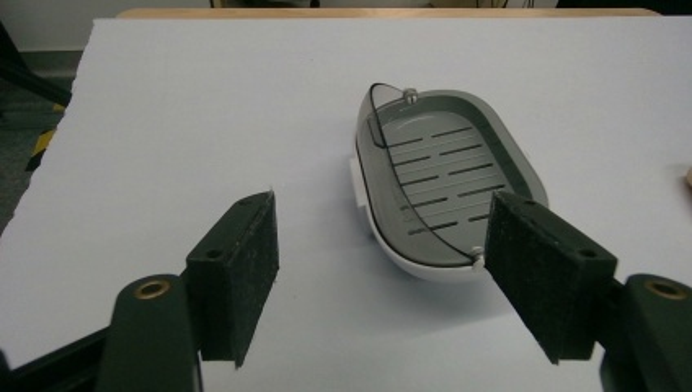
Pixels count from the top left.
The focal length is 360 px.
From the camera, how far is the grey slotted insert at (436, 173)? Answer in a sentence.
From the lens, the grey slotted insert at (436, 173) is about 20.8cm away.

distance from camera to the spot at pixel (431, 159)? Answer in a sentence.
The distance between the lens and the spot at pixel (431, 159) is 21.5cm.

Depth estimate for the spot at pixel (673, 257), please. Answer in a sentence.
The estimated depth of the spot at pixel (673, 257) from the camera is 22.3cm.

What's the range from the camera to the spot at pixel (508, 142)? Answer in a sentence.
The depth of the spot at pixel (508, 142) is 19.6cm.

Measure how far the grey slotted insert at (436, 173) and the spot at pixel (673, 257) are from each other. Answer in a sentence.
Measured point to point, the grey slotted insert at (436, 173) and the spot at pixel (673, 257) are 16.4cm apart.

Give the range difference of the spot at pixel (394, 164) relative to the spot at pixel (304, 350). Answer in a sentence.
Compared with the spot at pixel (304, 350), the spot at pixel (394, 164) is farther from the lens by 4.8cm.

